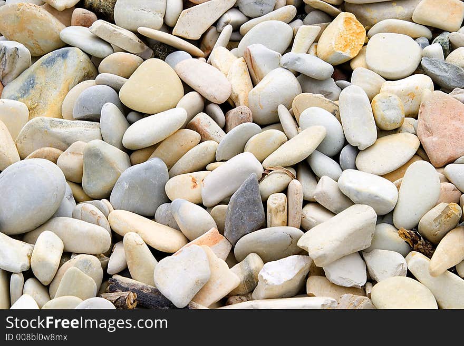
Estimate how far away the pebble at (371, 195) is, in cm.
66.0
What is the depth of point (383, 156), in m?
0.691
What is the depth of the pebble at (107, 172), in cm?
69.8
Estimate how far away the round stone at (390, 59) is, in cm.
75.0
